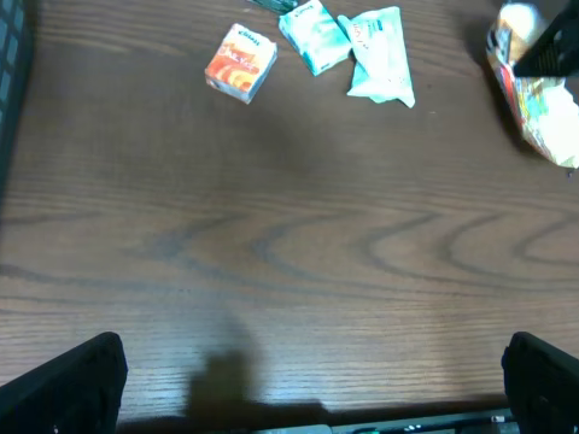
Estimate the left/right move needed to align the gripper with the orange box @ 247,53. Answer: Close to 6.7 centimeters to the left.
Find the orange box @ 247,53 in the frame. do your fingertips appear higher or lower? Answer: In the frame, the fingertips appear lower than the orange box @ 247,53.
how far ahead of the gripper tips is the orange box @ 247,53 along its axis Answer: Looks like 38.6 centimeters.
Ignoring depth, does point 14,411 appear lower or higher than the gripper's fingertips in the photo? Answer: In the photo, point 14,411 appears lower than the gripper's fingertips.
